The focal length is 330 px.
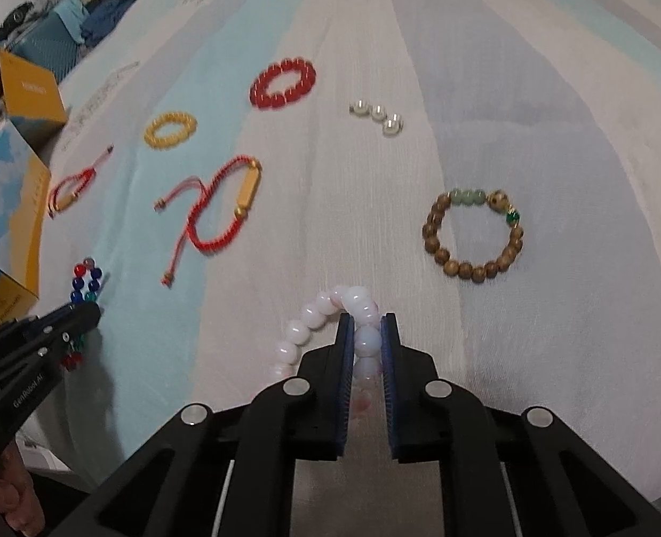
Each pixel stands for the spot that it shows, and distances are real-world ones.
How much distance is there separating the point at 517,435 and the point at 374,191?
166mm

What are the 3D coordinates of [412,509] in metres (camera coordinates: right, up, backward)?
(0.034, -0.115, -0.122)

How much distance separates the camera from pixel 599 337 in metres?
0.132

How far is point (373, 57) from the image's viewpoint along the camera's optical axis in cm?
27.7

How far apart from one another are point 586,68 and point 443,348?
0.335m

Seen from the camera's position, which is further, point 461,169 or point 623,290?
point 461,169

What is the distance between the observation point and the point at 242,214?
20.9 centimetres

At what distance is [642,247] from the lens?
5.56 inches

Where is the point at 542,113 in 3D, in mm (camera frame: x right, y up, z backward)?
(167, 123, -202)

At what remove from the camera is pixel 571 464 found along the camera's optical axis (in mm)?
44

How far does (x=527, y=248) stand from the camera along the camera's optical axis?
0.536ft

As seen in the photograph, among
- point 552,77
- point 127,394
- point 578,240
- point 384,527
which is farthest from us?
point 552,77

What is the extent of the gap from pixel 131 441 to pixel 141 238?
150 millimetres

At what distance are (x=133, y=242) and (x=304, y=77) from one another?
208 mm

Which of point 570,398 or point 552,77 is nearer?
point 570,398

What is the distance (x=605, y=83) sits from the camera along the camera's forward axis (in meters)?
0.206

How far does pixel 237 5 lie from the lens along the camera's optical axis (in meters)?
0.503
